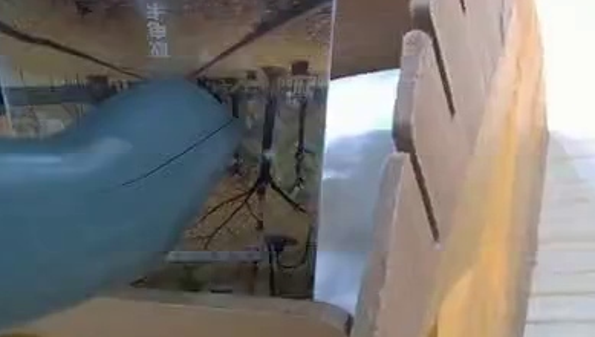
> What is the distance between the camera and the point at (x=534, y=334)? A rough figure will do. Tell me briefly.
177 mm from the camera.
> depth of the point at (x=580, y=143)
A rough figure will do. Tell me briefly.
Maybe 231 mm.
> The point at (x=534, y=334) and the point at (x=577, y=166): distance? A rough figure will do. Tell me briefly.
About 68 mm apart.
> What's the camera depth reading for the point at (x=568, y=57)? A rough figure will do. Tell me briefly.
It's about 278 mm away.
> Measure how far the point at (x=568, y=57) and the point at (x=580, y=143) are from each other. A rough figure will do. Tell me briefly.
Estimated: 60 mm.
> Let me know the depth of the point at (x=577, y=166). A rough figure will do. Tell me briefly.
The point at (x=577, y=166) sits about 223 mm away.
